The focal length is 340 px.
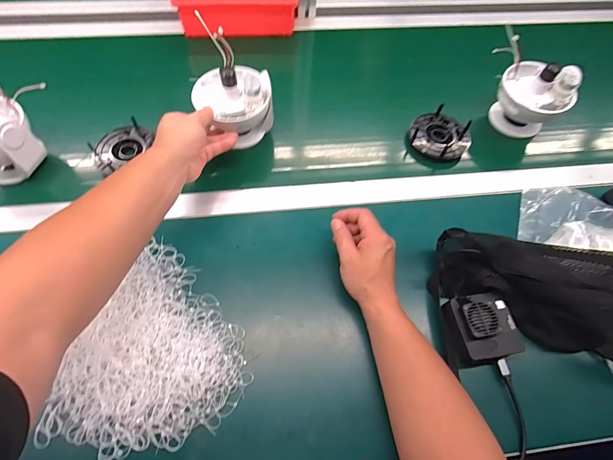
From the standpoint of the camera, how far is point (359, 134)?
0.956m

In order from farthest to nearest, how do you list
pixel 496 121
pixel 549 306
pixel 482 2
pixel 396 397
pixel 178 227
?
pixel 482 2 → pixel 496 121 → pixel 178 227 → pixel 549 306 → pixel 396 397

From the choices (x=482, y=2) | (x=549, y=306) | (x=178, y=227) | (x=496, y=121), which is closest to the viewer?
(x=549, y=306)

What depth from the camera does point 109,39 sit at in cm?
72.0

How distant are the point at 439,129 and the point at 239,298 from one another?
0.433m

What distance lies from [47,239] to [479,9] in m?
0.931

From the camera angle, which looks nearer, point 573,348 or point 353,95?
point 573,348

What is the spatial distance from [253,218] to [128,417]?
0.286 metres

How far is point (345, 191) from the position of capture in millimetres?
551

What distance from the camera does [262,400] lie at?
1.315ft

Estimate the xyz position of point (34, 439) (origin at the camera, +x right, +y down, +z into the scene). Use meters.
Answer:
(-0.296, 0.227, 0.371)

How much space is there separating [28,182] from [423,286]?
0.630m

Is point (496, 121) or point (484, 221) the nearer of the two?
point (484, 221)

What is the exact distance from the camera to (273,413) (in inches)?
15.54

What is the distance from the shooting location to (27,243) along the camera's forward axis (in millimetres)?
293

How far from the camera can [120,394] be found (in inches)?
14.92

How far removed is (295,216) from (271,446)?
29.0 cm

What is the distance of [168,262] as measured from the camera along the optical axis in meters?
0.470

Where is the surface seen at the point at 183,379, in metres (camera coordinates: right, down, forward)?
(-0.141, 0.171, 0.392)

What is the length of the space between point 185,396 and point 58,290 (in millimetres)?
182

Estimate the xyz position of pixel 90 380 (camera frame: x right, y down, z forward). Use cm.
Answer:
(-24.3, 17.0, 38.6)

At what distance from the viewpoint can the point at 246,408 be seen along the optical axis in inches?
15.62

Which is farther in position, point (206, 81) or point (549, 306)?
point (206, 81)
